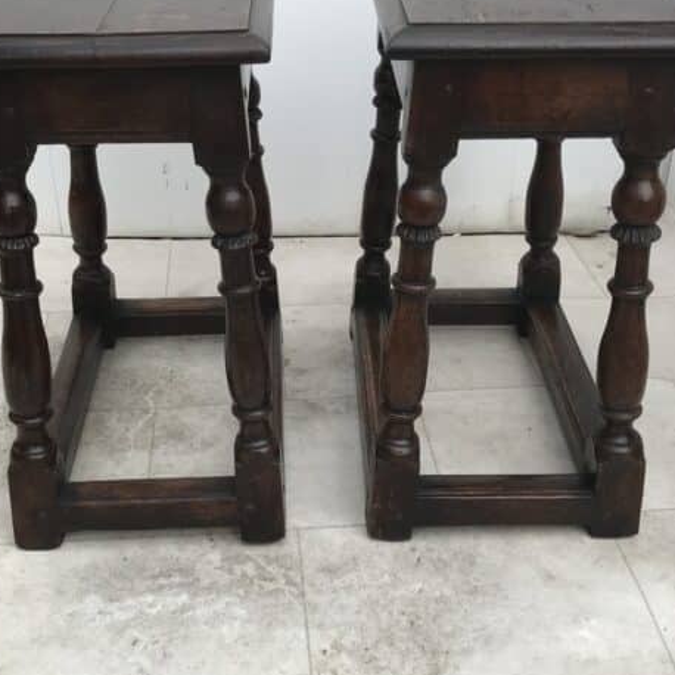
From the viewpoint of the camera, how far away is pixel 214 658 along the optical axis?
53.8 inches

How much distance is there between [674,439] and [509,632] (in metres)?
0.56

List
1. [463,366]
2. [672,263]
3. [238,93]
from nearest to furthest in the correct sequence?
[238,93], [463,366], [672,263]

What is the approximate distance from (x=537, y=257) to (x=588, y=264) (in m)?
0.44

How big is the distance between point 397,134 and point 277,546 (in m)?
0.74

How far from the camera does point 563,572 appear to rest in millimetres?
1519

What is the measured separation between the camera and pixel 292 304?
224cm

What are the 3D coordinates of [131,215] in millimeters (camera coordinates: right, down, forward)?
(-474, -280, 2516)

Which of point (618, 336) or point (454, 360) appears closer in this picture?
point (618, 336)

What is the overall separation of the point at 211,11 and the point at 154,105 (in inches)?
6.0

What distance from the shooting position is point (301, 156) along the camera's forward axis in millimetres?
2467

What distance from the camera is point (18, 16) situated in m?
1.32

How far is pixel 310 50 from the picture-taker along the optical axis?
2355 mm

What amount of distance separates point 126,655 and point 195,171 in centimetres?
135

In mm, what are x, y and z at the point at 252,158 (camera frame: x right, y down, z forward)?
(-142, -300, 1841)

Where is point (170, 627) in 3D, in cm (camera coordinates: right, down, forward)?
(-22, 38, 141)

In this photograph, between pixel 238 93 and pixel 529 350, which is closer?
pixel 238 93

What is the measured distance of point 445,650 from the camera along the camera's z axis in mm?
1384

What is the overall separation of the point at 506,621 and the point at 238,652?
0.35 m

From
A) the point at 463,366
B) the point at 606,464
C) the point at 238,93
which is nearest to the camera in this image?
the point at 238,93

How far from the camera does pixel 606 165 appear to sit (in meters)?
2.54

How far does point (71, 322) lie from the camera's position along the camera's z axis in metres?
2.04
